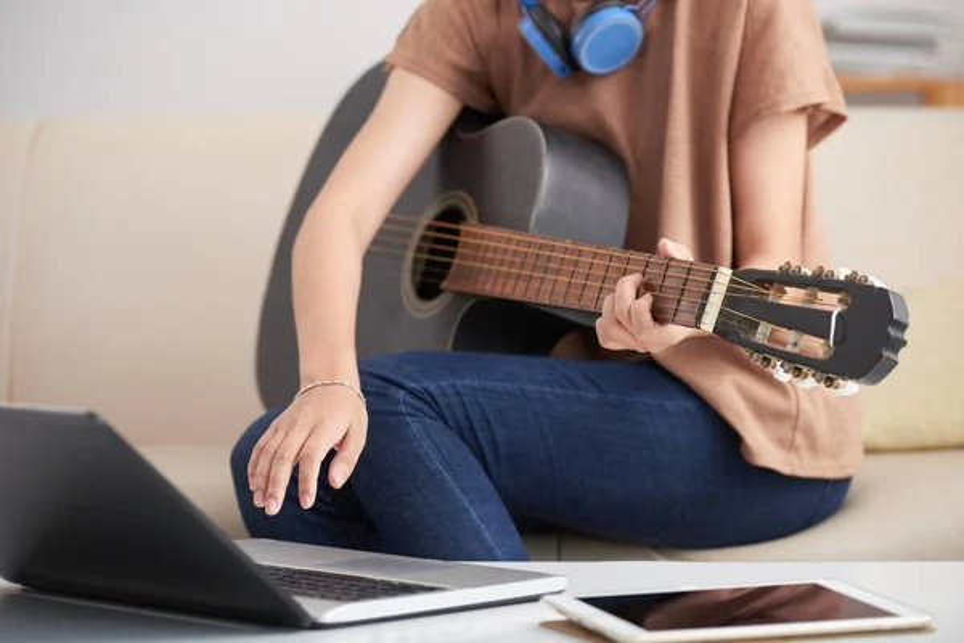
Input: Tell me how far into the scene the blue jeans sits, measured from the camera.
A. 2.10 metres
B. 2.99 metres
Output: A.
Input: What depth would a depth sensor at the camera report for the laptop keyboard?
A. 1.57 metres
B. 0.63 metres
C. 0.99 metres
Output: A.
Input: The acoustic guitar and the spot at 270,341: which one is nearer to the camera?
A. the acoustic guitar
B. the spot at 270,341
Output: A.
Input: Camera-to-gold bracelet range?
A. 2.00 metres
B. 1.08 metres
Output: A.
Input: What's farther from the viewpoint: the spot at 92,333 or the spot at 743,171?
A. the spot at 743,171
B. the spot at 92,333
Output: B.
